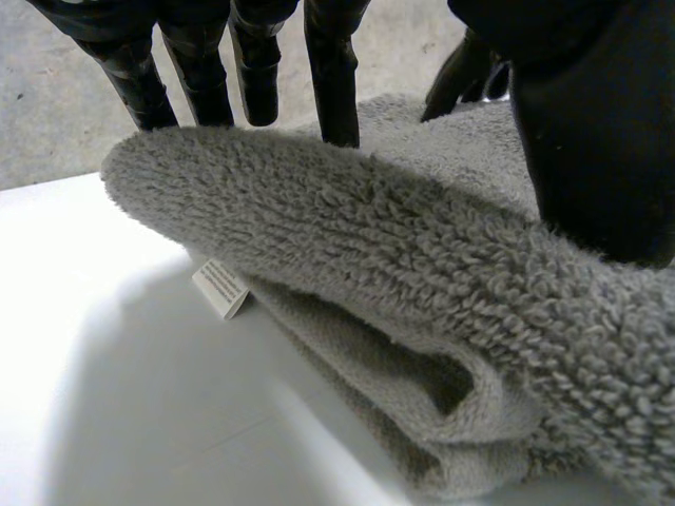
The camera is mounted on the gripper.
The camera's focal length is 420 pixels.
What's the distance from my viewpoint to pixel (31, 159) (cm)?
About 49.6 centimeters from the camera.
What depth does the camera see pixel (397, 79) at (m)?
0.733 meters.
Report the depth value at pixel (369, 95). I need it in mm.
Looks like 711 millimeters.
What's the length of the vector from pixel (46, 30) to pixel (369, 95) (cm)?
45.7 centimeters or so.
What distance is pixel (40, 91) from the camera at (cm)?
48.2 centimeters from the camera.
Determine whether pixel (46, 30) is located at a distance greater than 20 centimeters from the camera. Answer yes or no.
Yes
